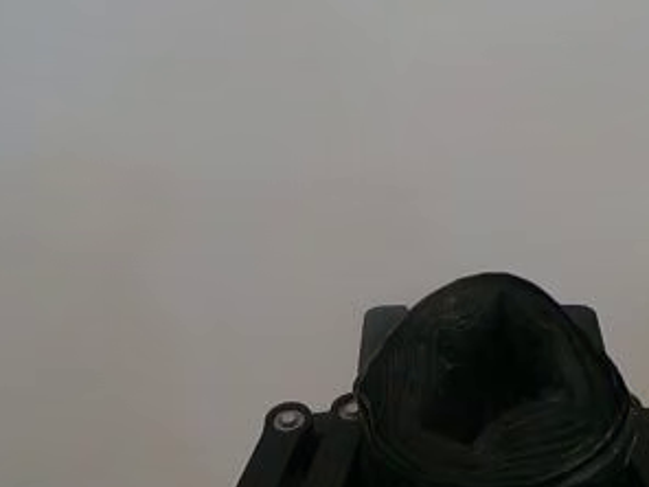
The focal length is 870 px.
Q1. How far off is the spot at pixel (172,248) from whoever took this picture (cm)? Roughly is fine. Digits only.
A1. 30

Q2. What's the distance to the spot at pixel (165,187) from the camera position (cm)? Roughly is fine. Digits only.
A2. 29

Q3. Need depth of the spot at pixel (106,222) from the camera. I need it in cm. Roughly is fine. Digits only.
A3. 29

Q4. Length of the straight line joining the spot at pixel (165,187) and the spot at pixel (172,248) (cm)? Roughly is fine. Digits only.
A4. 2

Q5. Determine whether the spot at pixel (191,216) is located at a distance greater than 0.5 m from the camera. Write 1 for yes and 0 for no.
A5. 0

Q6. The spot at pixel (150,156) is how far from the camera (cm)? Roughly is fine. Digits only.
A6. 29

